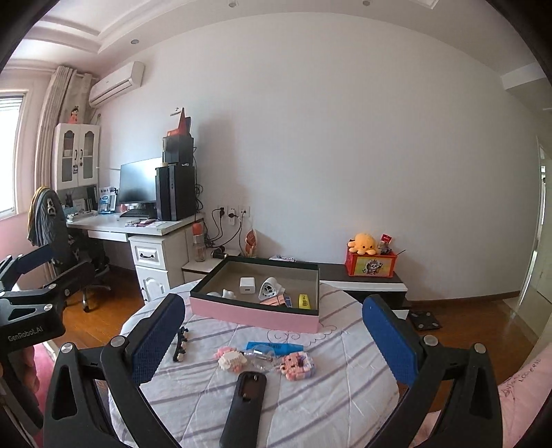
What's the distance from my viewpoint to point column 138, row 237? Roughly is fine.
114 cm
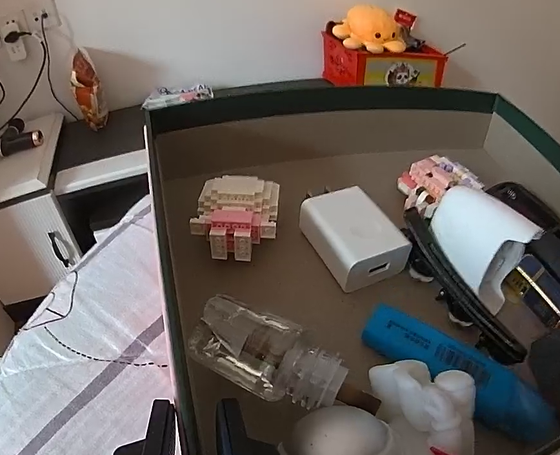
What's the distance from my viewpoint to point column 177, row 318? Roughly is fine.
13 cm
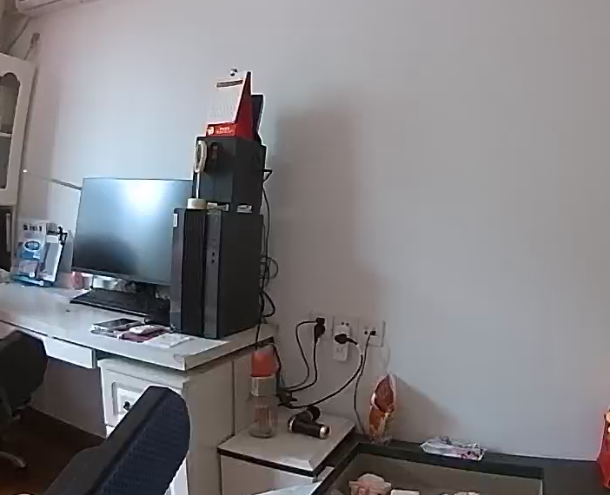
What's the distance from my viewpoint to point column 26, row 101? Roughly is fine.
234 cm
